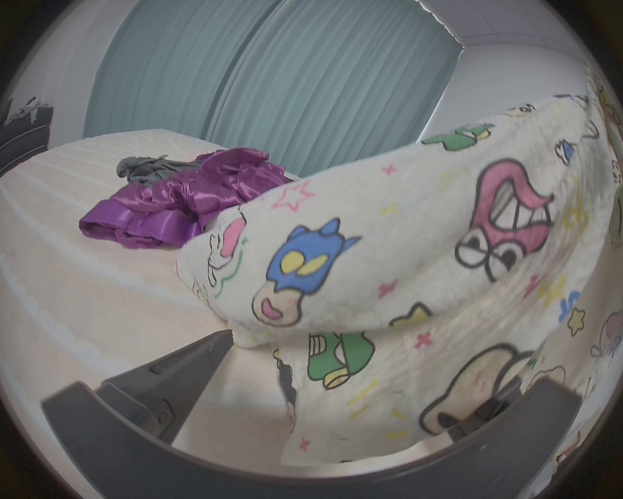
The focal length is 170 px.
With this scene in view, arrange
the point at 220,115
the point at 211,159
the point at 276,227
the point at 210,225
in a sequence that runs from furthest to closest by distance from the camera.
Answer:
the point at 220,115 → the point at 211,159 → the point at 210,225 → the point at 276,227

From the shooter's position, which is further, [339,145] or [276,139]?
[339,145]

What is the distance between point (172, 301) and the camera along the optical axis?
115mm

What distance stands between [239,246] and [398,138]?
1899mm

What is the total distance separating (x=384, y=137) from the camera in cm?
133.9

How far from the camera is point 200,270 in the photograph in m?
0.123

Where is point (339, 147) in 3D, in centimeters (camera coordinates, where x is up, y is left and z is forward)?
(90.1, -25.5, 133.5)

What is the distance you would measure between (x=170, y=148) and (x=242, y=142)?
0.871m

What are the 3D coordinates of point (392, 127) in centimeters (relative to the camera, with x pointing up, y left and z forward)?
(116.1, -78.1, 129.1)

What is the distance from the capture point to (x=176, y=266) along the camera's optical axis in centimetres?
14.0

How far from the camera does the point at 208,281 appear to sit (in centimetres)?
11.5

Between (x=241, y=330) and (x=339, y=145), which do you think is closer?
(x=241, y=330)

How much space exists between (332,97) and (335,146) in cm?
41.4

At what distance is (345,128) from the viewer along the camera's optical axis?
1.240 metres

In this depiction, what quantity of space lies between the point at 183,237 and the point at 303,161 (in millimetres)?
1402

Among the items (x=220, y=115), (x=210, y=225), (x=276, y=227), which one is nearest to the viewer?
(x=276, y=227)

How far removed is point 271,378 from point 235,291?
0.244 ft

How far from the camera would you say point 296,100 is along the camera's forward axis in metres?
1.046

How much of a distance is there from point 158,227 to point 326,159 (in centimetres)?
148.8

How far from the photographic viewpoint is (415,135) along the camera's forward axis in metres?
1.354

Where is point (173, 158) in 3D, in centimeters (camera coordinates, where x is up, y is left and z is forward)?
(27.4, 41.4, 37.7)

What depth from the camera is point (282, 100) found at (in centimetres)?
102.9

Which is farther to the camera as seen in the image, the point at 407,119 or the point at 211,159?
the point at 407,119
